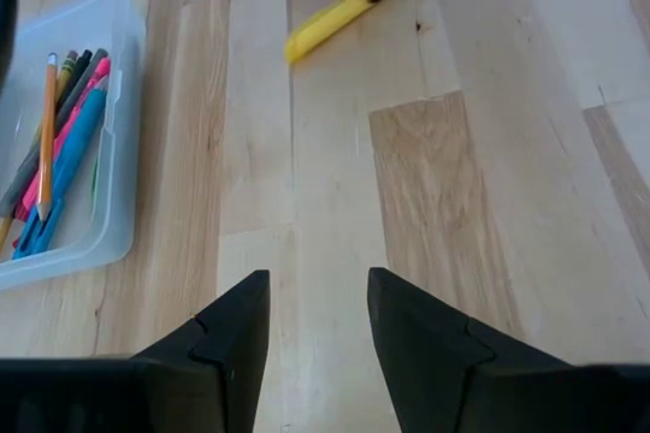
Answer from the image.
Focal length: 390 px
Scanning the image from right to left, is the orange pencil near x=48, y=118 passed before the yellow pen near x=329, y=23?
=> no
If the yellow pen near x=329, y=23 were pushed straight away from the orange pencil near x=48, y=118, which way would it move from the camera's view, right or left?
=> right
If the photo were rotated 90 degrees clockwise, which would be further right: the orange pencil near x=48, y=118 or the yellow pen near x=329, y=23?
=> the yellow pen
